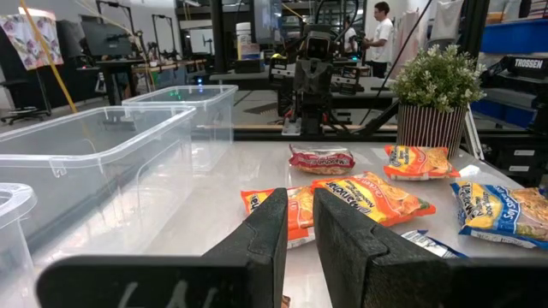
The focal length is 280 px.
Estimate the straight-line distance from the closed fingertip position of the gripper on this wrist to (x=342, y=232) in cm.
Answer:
4.0

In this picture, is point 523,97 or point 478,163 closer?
point 478,163

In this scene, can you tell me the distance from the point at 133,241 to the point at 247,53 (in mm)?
1096

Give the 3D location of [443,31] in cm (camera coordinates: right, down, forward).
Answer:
(272.3, -204.9, 447.8)

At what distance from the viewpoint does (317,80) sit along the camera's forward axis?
20.60 inches

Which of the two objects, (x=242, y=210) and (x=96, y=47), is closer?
(x=242, y=210)

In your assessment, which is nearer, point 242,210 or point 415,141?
point 242,210

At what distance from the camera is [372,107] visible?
1085 mm

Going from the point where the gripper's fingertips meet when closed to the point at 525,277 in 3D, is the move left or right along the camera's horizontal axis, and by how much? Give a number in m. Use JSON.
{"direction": "right", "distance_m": 0.021}

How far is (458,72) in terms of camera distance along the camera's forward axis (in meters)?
0.528

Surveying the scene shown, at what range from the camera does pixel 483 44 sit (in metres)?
2.476

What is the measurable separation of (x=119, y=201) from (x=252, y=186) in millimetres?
247

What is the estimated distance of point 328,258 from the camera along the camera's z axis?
0.278 ft

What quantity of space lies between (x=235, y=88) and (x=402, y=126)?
401 millimetres

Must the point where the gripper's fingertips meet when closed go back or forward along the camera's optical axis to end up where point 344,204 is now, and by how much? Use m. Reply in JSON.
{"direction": "back", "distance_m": 0.021}

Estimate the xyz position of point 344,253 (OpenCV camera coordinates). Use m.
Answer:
(0.018, 0.025, 0.071)

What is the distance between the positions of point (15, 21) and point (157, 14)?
79.52 inches

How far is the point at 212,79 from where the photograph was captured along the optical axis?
112.1cm

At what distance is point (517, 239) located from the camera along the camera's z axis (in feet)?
1.026

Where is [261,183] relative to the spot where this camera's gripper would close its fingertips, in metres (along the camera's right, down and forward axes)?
(-0.037, 0.031, 0.409)

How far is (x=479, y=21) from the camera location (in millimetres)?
607

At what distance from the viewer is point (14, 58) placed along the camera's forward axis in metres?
3.832

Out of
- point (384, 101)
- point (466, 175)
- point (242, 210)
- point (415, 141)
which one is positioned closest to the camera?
point (242, 210)

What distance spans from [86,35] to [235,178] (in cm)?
391.4

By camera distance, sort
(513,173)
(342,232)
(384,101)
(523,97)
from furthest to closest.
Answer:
(523,97) > (384,101) > (513,173) > (342,232)

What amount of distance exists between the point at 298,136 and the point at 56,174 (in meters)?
0.559

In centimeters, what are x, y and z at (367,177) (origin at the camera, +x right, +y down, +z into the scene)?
(14.6, 3.3, 44.1)
